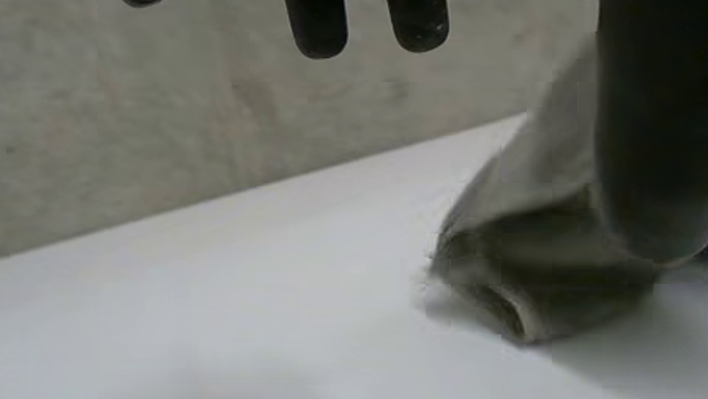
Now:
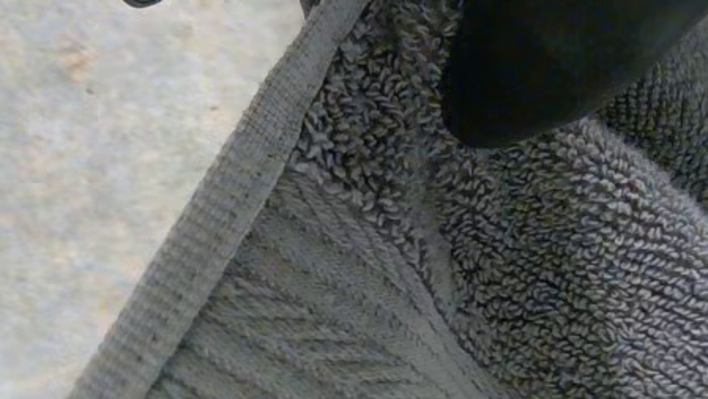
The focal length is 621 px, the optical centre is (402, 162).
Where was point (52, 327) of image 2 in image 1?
out of view
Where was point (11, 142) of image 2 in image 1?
out of view
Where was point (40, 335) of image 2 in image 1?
out of view
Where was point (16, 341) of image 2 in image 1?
out of view
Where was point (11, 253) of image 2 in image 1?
out of view
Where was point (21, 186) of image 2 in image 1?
out of view
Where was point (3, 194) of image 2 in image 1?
out of view
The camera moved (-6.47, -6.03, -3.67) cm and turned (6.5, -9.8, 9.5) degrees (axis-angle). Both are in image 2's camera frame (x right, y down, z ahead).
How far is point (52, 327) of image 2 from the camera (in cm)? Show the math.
In image 1: out of view, so can't triangulate
Estimated depth ≈ 61.5 cm
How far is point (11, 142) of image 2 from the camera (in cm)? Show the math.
In image 1: out of view, so can't triangulate
Estimated depth ≈ 60.4 cm
